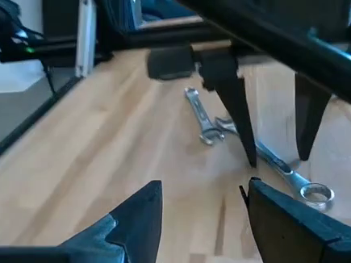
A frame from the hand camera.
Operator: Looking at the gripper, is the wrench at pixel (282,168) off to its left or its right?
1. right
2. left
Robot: 1
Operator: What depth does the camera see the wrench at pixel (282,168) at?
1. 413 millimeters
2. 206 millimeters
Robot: 2
